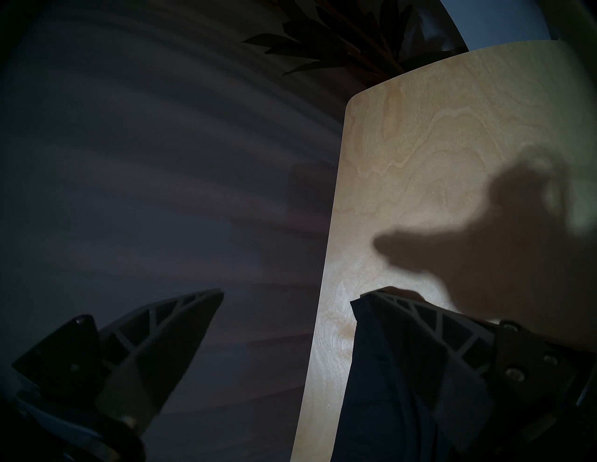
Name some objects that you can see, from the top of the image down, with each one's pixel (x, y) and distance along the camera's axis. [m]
1. green leafy plant: [350, 37]; 0.692 m
2. gray curtain: [150, 153]; 0.590 m
3. black cloth: [381, 419]; 0.201 m

